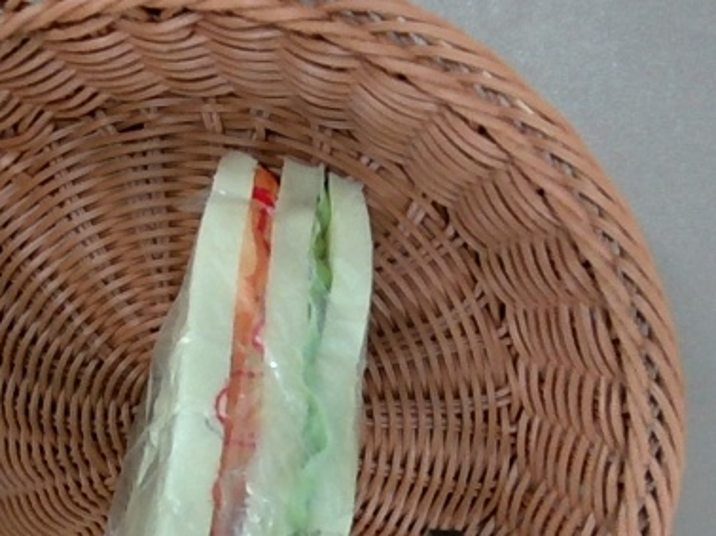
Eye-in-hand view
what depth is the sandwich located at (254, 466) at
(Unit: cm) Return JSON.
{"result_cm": 17.1}
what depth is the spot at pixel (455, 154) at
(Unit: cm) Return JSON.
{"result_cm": 21.0}
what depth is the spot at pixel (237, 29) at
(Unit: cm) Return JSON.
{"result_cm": 19.4}
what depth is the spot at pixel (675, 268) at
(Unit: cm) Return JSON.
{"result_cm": 25.5}
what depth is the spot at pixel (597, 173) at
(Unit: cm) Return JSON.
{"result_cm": 19.5}
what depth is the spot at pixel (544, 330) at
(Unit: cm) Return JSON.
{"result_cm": 23.6}
